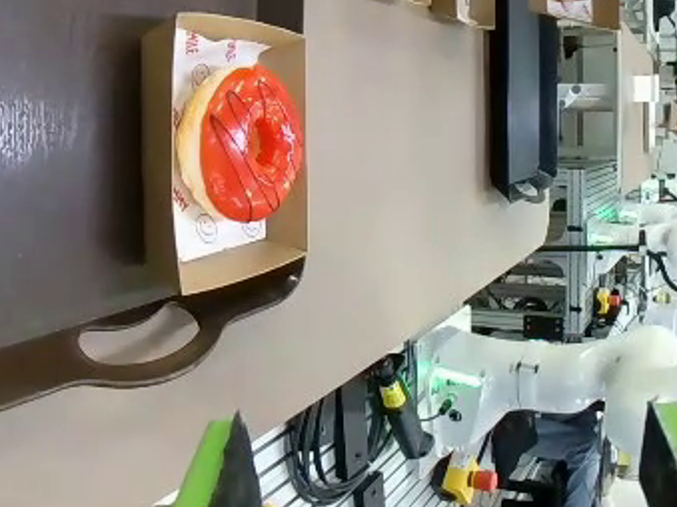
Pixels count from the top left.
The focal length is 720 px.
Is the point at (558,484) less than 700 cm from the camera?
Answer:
Yes.
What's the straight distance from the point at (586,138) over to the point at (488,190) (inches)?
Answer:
That's roughly 66.6 in.
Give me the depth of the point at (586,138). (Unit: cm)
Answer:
About 241.7 cm from the camera.
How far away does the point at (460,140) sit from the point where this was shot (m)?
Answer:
Roughly 0.805 m from the viewpoint.
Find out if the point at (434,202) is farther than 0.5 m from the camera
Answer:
Yes.
